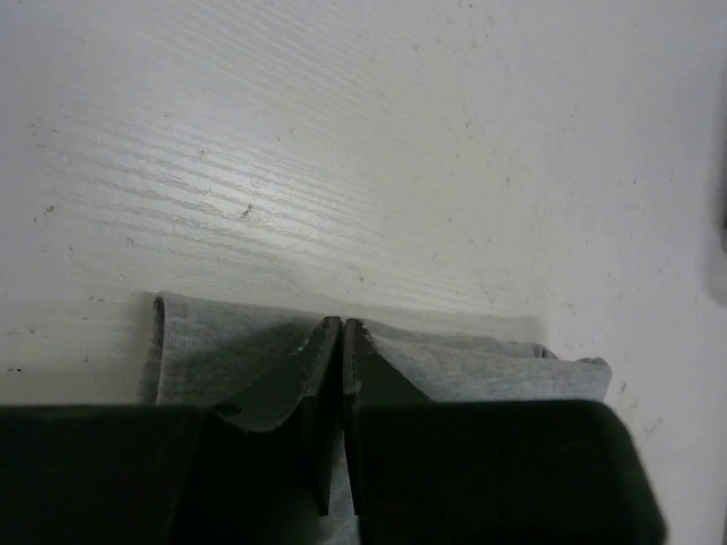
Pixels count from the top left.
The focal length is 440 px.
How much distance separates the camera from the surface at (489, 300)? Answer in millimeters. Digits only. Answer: 233
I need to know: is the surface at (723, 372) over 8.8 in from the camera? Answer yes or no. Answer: yes
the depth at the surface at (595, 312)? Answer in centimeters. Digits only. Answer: 30.8
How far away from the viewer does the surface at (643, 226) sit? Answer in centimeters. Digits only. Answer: 34.7
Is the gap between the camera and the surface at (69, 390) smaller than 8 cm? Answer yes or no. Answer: no
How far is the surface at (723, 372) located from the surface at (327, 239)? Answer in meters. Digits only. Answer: 0.577
